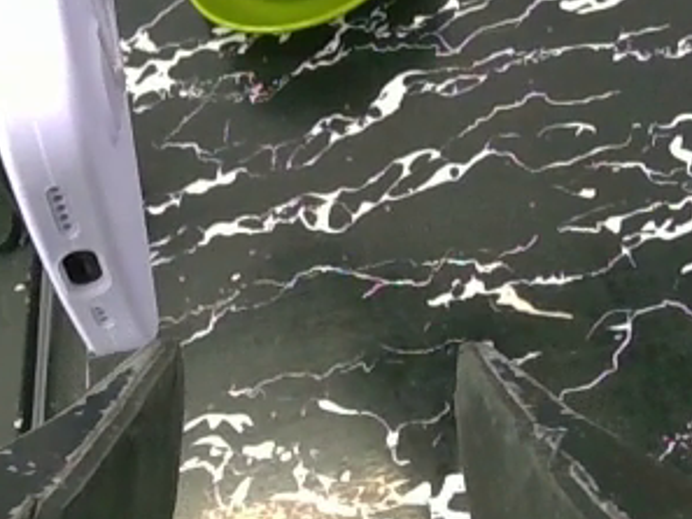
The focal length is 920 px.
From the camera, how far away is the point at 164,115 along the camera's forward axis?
1.740 feet

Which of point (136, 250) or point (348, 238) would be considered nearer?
point (136, 250)

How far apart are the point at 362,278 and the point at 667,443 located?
0.509 feet

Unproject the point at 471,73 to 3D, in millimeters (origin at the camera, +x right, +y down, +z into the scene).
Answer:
(67, -99, 485)

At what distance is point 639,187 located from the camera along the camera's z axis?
42.5 centimetres

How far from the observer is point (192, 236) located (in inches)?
18.90

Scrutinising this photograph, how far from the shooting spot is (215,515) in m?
0.399

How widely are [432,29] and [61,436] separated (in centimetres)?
44.0

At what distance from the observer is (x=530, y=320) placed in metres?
0.406

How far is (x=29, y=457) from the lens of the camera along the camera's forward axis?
0.096m

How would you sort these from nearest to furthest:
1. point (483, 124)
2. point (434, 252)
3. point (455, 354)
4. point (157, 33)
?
point (455, 354) → point (434, 252) → point (483, 124) → point (157, 33)

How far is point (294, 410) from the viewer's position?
0.414 meters

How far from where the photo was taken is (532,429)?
0.105 metres

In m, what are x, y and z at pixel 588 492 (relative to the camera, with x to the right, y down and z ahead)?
(0.023, 0.022, 0.087)

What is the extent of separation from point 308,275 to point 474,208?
0.087 meters

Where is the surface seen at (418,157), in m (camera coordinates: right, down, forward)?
(0.037, -0.052, 0.467)

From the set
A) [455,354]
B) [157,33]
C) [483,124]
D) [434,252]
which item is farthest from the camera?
[157,33]

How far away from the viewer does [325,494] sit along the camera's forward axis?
1.283 feet

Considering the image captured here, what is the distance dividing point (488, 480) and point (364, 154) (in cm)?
36.7

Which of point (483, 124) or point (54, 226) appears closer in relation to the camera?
point (54, 226)

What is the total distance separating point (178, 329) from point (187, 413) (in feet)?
0.151

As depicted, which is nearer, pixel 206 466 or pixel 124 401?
pixel 124 401

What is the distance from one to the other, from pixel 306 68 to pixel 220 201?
3.74 inches
